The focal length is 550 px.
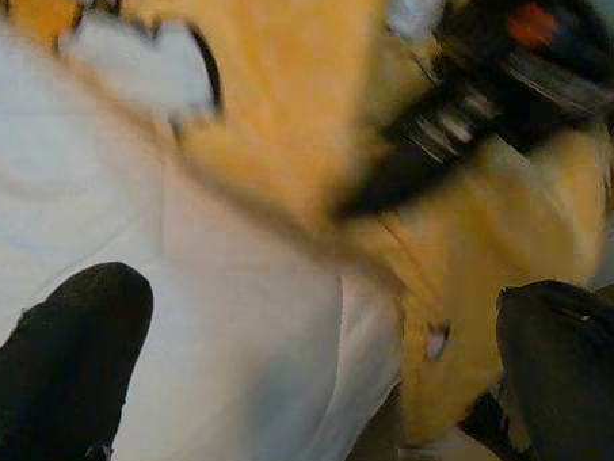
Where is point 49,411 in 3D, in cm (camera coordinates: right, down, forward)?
(-3.0, 2.1, 6.2)

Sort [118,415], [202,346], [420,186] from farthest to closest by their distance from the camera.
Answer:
[202,346] → [420,186] → [118,415]

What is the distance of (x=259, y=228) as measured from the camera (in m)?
0.280

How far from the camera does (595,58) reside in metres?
0.185

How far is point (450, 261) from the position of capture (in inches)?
10.14

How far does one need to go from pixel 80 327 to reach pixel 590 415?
0.229ft

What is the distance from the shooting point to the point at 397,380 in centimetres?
33.8

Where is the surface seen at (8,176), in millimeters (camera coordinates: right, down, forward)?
(-155, -28, 279)

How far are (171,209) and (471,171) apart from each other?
0.471 ft

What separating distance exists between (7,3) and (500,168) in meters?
0.307

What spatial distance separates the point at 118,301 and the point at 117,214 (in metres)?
0.198

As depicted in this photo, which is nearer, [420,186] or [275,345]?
[420,186]

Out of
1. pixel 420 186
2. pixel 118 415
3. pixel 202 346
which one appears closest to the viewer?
pixel 118 415

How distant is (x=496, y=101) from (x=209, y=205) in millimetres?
145

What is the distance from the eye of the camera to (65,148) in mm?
287

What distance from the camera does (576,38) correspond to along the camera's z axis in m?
0.180

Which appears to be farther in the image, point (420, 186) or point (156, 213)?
point (156, 213)

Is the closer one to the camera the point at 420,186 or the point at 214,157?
the point at 420,186

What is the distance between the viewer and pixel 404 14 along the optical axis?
198mm

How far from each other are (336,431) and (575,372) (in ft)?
0.780

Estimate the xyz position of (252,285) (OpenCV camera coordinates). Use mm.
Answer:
(-27, 27, 270)

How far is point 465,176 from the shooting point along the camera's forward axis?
0.218 metres

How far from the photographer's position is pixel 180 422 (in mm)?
243
